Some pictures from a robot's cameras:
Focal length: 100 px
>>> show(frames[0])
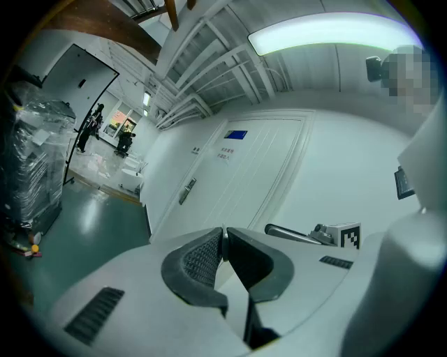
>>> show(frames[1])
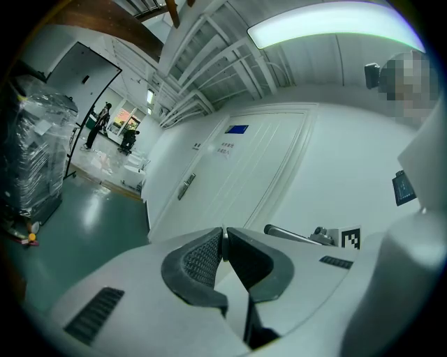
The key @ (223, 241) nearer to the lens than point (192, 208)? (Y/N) Y
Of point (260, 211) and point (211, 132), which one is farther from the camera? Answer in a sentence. Comparing point (260, 211) and point (211, 132), the more distant object is point (211, 132).
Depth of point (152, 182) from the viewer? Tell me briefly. The z-distance from the camera to point (152, 182) is 216.9 centimeters.
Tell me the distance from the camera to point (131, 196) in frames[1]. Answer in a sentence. Point (131, 196) in frames[1] lies at roughly 187.6 centimeters from the camera.
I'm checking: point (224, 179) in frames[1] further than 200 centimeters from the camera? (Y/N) N
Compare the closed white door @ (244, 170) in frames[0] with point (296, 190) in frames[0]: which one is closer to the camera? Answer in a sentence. Between point (296, 190) in frames[0] and the closed white door @ (244, 170) in frames[0], the nearer to the camera turns out to be point (296, 190) in frames[0].
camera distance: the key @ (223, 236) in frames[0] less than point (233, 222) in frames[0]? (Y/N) Y
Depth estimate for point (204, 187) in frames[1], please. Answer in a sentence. From where the picture was taken, point (204, 187) in frames[1] is about 95.2 centimeters away.
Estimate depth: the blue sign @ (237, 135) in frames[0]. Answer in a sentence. The blue sign @ (237, 135) in frames[0] sits 107.8 centimeters from the camera.
